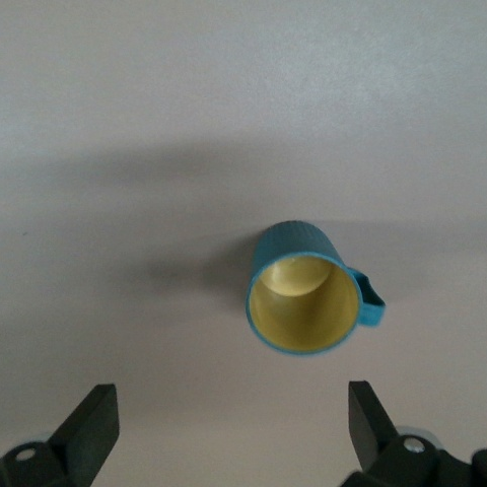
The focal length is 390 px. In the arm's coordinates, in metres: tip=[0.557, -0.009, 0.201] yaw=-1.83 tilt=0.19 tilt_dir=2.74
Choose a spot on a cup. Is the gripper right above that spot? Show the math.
Cup: pixel (301, 301)
Going straight down, the gripper lands at: (252, 242)
Error right in the image ~ 0.045 m
Error up in the image ~ -0.056 m
Image right, in the arm's axes = (cos(yaw), sin(yaw)) = (cos(-1.83), sin(-1.83)) = (-0.256, -0.967)
Image up, in the arm's axes = (-sin(yaw), cos(yaw)) = (0.967, -0.256)
Move = error right * image right + error up * image up = 0.045 * (-0.256, -0.967) + (-0.056) * (0.967, -0.256) = (-0.066, -0.029) m
Goal = tip + move = (0.557, -0.009) + (-0.066, -0.029) = (0.491, -0.038) m
Length of the move = sqrt((-0.066)**2 + (-0.029)**2) = 0.072 m
Lined up (within 0.02 m)? 0.072 >= 0.02, so no
